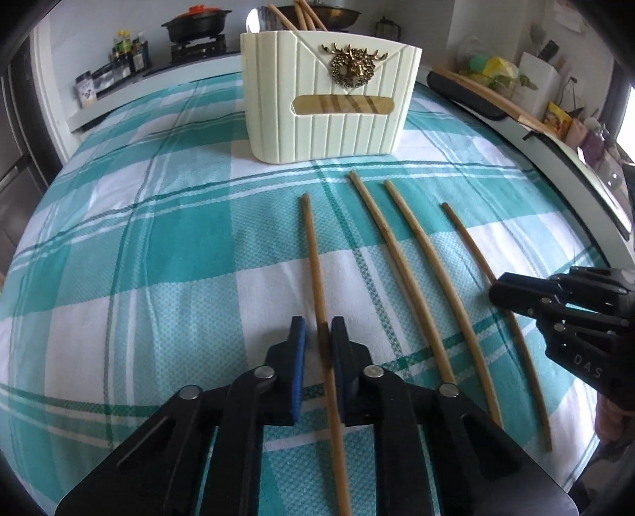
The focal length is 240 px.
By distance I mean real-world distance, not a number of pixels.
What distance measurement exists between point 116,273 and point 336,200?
0.180 m

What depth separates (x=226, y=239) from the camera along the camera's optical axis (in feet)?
0.522

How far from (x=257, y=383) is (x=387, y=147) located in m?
0.243

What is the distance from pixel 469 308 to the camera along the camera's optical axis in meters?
0.138

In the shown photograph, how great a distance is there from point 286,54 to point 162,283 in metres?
0.182

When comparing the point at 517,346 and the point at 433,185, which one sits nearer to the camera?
the point at 517,346

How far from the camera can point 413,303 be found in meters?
0.139

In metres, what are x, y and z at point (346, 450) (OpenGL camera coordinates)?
(0.014, -0.088, -0.090)

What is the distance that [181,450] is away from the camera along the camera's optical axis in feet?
0.141

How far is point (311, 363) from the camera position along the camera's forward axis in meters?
0.116

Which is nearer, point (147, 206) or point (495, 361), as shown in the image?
point (495, 361)

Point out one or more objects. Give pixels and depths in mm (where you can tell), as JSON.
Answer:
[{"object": "cream utensil holder", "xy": [329, 106], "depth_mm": 178}, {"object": "long wooden board", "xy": [502, 102]}]

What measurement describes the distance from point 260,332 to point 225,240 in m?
0.070

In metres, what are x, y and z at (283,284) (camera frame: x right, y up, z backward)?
(-0.019, -0.013, -0.142)

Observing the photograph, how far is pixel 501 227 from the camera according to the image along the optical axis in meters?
0.189

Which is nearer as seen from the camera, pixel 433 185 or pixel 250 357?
pixel 250 357

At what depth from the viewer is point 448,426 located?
0.168 feet

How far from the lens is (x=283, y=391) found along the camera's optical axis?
0.073 meters
